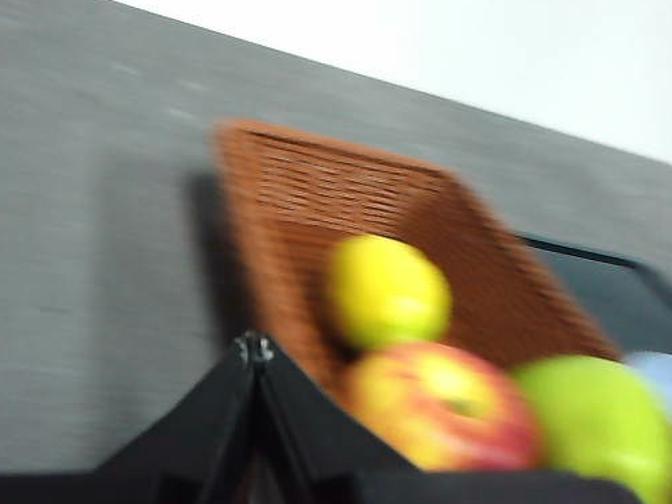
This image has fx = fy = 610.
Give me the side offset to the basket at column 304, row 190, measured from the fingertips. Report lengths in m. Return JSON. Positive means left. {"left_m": -0.033}
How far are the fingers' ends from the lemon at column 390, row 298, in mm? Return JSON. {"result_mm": 170}
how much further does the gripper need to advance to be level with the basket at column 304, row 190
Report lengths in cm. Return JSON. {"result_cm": 28.6}
